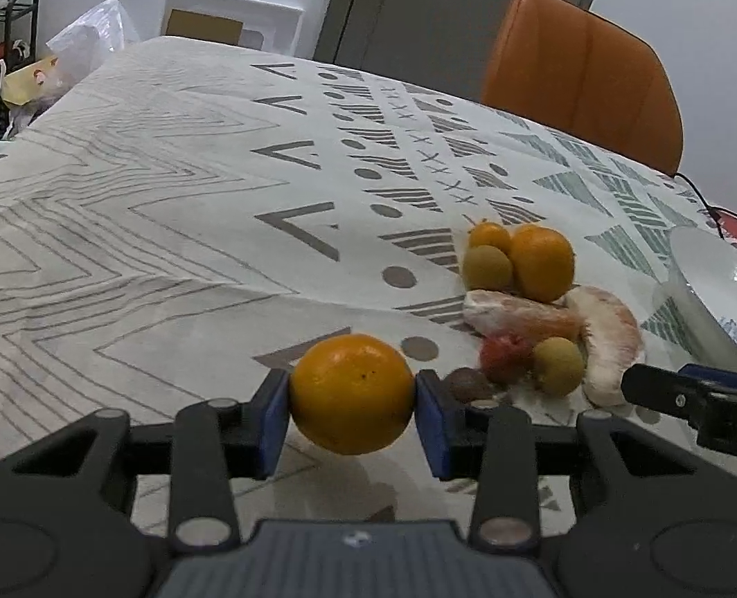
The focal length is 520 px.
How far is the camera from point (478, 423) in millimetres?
107

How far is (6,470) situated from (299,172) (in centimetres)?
26.0

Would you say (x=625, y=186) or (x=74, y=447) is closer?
(x=74, y=447)

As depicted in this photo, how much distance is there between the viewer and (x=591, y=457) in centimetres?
8.2

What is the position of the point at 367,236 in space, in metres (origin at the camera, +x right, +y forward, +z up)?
(-0.001, 0.272, 0.033)

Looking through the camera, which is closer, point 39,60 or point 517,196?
point 517,196

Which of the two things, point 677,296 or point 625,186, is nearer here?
point 677,296

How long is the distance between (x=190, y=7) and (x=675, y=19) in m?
1.503

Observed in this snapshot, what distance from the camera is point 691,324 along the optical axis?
0.960ft

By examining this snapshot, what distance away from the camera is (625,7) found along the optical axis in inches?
53.30

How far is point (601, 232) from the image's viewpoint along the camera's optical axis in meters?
0.384

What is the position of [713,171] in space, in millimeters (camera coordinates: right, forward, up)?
(879, 1066, 303)

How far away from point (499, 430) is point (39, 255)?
0.200 m

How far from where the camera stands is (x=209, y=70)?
0.397 metres

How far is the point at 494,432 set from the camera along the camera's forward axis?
0.306 ft

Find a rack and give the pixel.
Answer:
(29, 13)

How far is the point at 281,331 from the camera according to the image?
0.210m

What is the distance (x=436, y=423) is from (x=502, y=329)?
12.9cm
